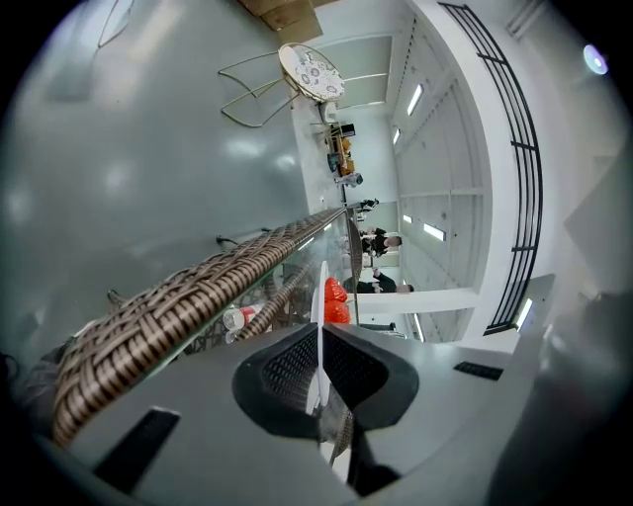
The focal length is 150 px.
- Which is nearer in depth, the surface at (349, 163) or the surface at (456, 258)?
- The surface at (456, 258)
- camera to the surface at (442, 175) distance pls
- 2.23 meters
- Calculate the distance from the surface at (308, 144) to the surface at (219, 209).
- 2.70 meters
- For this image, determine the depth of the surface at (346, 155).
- 4.75 meters
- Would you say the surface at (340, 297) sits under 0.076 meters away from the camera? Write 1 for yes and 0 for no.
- 0
